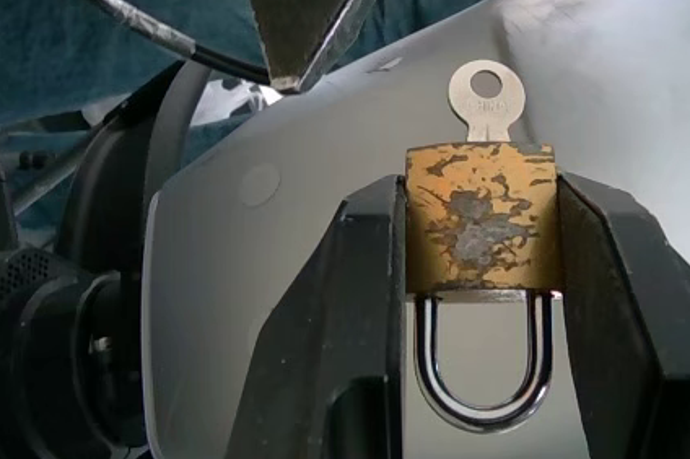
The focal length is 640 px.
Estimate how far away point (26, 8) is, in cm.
63.7
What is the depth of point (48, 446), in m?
0.24
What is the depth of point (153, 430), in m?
0.23
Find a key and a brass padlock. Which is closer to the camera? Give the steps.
Key: at (485, 101), depth ≈ 11.3 cm
Brass padlock: at (482, 222), depth ≈ 9.3 cm
Comparison: 9.3 < 11.3
Closer: brass padlock
